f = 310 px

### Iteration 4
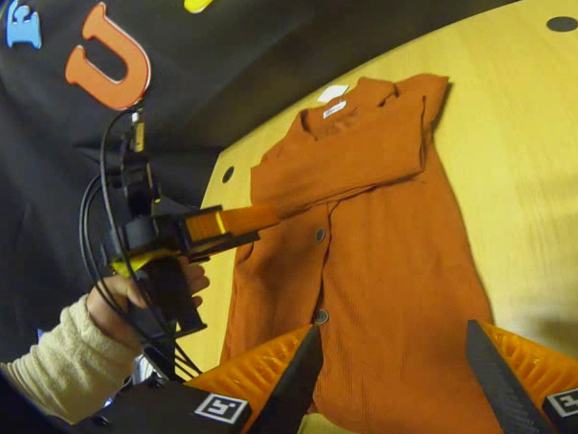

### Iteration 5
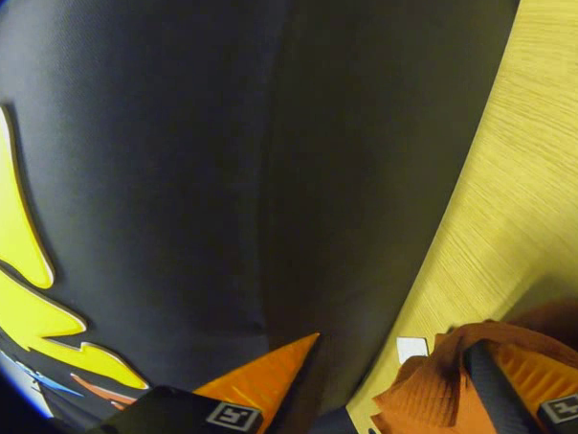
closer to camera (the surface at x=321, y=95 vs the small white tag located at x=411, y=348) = surface at x=321, y=95
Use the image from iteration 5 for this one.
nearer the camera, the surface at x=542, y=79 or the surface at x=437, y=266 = surface at x=542, y=79
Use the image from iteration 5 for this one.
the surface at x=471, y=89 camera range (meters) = 0.196
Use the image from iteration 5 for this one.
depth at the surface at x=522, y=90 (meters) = 0.168
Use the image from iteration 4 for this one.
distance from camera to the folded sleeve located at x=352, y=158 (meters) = 0.424
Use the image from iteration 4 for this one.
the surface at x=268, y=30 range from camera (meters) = 0.493
